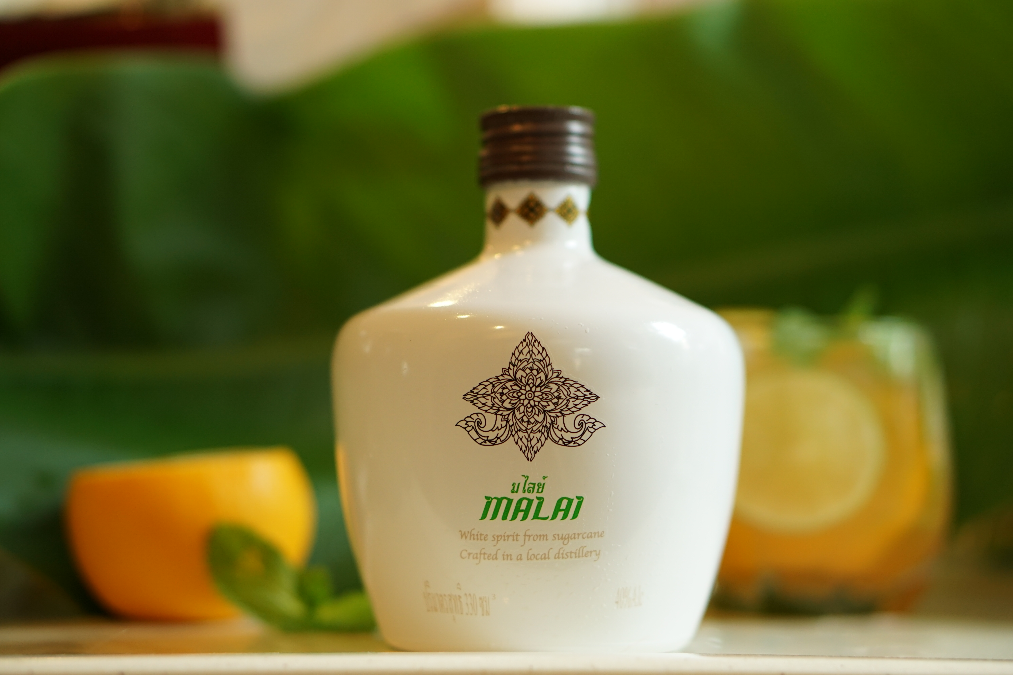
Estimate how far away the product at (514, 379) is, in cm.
50.3
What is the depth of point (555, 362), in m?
0.45
